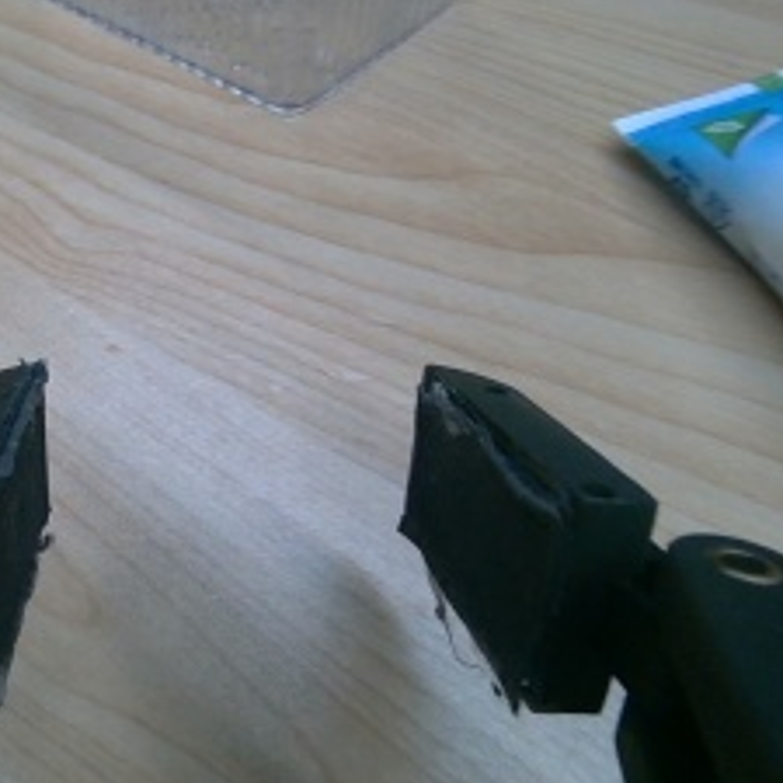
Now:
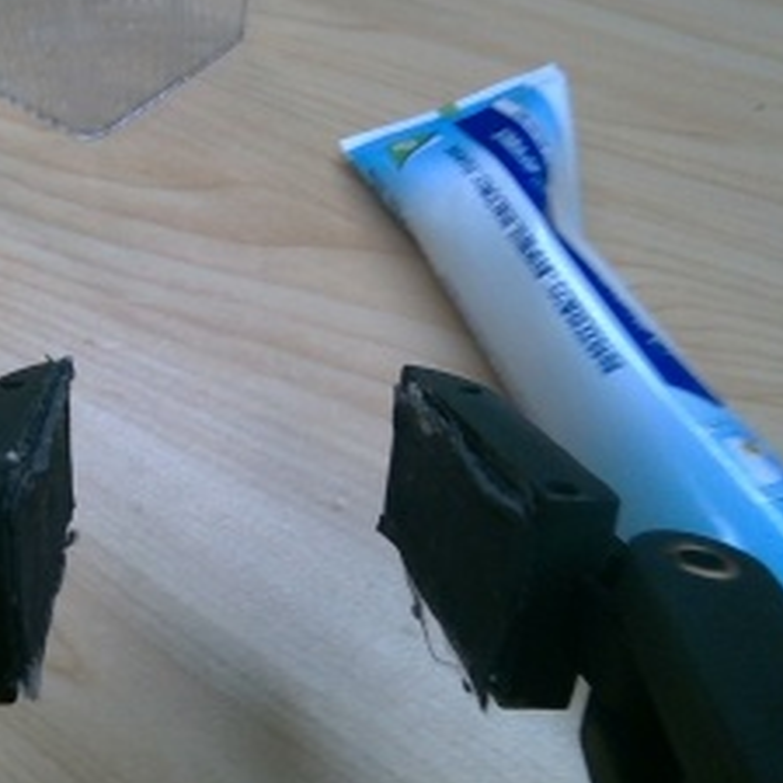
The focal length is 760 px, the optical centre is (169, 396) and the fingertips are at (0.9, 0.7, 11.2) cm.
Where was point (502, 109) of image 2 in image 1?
out of view
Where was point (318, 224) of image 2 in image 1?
[595, 227]
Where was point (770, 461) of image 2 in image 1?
out of view
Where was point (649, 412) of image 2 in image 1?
out of view
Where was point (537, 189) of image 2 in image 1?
out of view
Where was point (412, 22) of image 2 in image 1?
out of view
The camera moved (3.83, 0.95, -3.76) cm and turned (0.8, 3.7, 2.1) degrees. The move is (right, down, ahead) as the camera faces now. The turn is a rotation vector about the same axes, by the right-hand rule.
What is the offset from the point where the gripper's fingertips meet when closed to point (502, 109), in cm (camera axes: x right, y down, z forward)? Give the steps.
Match in image 1: out of view, so can't triangulate
Depth ≈ 19.2 cm
Right of the camera = (x - centre x) · depth / focal length = (502 - 169) · 19.2 / 760 = 8.4 cm
Down from the camera = (y - centre y) · depth / focal length = (109 - 396) · 19.2 / 760 = -7.3 cm
From the fingertips = (right, down, depth) - fingertips = (8.4, -7.3, 19.2) - (0.9, 0.7, 11.2) = (7.5, -8.0, 8.0) cm
Would the fingertips close on that exact spot? no
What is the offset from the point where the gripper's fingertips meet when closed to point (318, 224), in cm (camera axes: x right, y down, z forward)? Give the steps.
Match in image 1: (595, 227)
Lens distortion: small
Without the rotation = (595, 227) rotated by (-0.8, -3.7, -2.1) degrees = (526, 229)
Shift in x = 526 - 318 = 208 px
Pixels from centre = 526 - 169 = 357 px
Depth = (focal length · move right - pixels from centre · move ahead) / shift = (760 · 3.83 - 357 · (-3.76)) / 208 = (2910.8 - (-1342.32)) / 208 = 4253.12 / 208 = 20.4 cm
Right of the camera = (x - centre x) · depth / focal length = (318 - 169) · 20.4 / 760 = 4.0 cm
Down from the camera = (y - centre y) · depth / focal length = (224 - 396) · 20.4 / 760 = -4.6 cm
From the fingertips = (right, down, depth) - fingertips = (4.0, -4.6, 20.4) - (0.9, 0.7, 11.2) = (3.1, -5.3, 9.2) cm
Would the fingertips close on that exact spot? no
